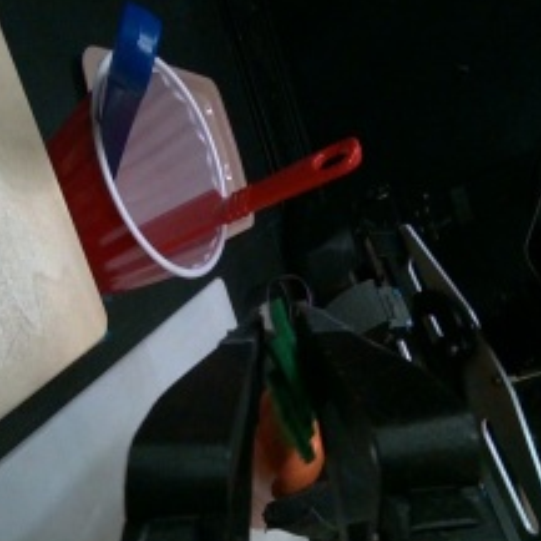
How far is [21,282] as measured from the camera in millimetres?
125

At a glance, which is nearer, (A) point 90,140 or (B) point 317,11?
(A) point 90,140

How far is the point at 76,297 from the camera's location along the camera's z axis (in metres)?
0.140

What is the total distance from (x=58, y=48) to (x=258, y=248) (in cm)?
27.0

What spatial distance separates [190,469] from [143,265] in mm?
134

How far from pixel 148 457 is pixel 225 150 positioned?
0.428 metres

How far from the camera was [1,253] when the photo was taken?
12.1 centimetres

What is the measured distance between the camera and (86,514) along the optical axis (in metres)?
0.230

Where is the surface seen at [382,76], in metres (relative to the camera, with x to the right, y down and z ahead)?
(0.203, -0.265, 0.699)

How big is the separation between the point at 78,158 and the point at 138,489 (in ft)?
0.467

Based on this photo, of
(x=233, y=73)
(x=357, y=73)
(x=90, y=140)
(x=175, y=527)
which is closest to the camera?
(x=175, y=527)

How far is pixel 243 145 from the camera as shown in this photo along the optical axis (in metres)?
0.518

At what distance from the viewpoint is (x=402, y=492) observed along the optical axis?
7.1 cm

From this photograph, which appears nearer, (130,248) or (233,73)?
(130,248)

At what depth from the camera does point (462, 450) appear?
72 millimetres

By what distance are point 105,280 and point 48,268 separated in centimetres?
7.5

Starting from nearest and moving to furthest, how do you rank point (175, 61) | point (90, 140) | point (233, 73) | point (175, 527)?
point (175, 527)
point (90, 140)
point (175, 61)
point (233, 73)

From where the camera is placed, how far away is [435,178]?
2.306 feet

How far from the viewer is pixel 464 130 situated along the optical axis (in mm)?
676

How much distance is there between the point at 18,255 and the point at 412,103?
69.6 centimetres

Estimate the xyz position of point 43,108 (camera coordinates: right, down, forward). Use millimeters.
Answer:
(-158, -85, 269)

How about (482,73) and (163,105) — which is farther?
(482,73)

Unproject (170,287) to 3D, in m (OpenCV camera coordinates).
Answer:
(-0.087, 0.011, 0.342)
